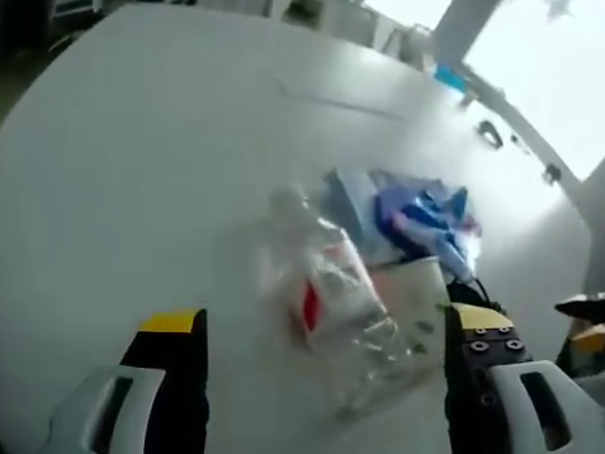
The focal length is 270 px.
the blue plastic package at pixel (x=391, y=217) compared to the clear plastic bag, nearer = The clear plastic bag
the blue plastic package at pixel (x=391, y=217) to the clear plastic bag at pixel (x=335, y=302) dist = 15.1 centimetres
